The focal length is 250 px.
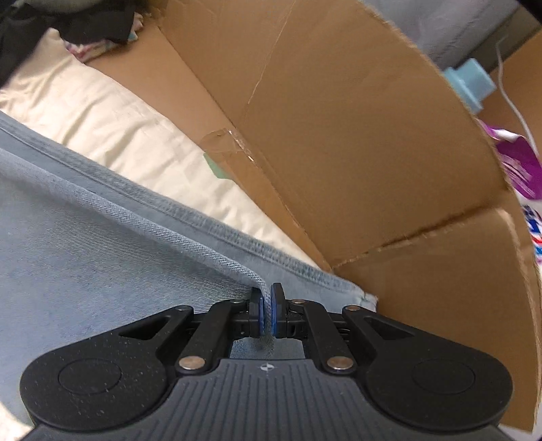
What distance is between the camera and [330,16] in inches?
5.61

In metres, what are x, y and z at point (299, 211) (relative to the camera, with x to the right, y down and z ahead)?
(0.039, -0.016, 0.290)

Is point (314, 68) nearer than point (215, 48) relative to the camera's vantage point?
Yes

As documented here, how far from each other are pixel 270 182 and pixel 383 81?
0.190m

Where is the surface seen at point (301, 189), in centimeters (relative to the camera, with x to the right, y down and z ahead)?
(3.8, -4.0, 27.0)

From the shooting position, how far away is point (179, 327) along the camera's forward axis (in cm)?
7.2

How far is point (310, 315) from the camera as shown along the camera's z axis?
83 mm

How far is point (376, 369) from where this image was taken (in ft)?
0.162

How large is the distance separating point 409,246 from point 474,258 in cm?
5.7

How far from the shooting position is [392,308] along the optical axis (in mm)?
219

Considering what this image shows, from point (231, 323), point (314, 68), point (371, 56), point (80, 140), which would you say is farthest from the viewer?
point (80, 140)

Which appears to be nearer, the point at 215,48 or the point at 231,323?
the point at 231,323

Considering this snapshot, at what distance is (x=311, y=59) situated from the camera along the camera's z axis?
0.591ft

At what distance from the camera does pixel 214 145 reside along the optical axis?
12.08 inches

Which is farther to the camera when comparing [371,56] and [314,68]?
[314,68]

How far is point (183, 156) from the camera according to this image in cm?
25.6

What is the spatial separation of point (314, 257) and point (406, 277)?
12.1cm

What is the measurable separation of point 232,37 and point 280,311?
0.299 meters

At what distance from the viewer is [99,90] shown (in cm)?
23.7

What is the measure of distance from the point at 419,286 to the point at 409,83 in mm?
156

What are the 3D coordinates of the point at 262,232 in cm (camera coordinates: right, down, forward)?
(-0.5, 0.7, 26.9)

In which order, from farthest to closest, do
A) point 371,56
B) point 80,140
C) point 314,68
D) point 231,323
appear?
point 80,140, point 314,68, point 371,56, point 231,323
